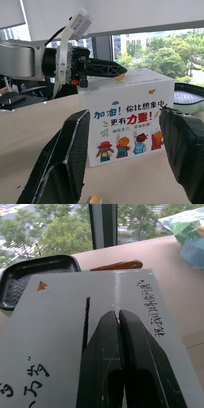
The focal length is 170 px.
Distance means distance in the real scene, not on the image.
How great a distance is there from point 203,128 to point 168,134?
2.0 centimetres

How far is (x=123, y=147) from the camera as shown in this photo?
1.033 ft

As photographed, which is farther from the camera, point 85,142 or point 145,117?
point 145,117

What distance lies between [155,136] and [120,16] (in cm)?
73.8

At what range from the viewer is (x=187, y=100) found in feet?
1.505

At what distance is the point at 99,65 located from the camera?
0.290 meters

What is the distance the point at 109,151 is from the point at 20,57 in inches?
8.51

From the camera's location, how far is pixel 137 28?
2.606ft

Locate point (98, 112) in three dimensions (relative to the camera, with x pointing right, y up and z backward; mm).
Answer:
(-5, -17, -267)

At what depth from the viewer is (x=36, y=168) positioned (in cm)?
6.2

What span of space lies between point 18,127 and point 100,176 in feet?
1.044

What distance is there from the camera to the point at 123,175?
0.298m

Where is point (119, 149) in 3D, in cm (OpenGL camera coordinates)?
(3.3, -8.8, -31.4)

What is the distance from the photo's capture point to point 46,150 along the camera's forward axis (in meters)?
0.067

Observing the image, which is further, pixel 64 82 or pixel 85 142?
pixel 64 82

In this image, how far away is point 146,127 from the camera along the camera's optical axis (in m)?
0.298

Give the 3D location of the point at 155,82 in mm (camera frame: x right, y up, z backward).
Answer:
(87, 32, -273)

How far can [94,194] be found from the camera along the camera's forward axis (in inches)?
10.63

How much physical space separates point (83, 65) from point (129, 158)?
0.199m

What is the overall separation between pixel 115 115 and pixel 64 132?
0.671ft
